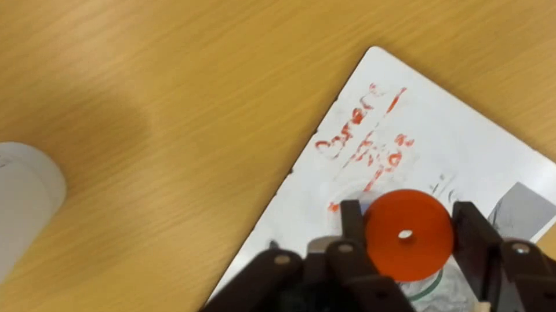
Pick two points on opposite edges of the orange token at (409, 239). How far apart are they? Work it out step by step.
Physical size ≈ 3.6 cm
Edge pixels: (405, 190), (414, 281)
Apparent size = √((414 − 405)² + (281 − 190)²) = 91 px
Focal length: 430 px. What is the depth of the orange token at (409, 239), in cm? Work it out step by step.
Depth = focal length × physical size ÷ apparent size = 430 × 3.6 ÷ 91 = 17.0 cm
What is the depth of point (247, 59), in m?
0.274
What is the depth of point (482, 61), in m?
0.282
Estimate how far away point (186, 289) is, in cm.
34.4
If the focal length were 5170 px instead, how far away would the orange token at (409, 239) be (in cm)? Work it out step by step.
Depth = focal length × physical size ÷ apparent size = 5170 × 3.6 ÷ 91 = 204.5 cm
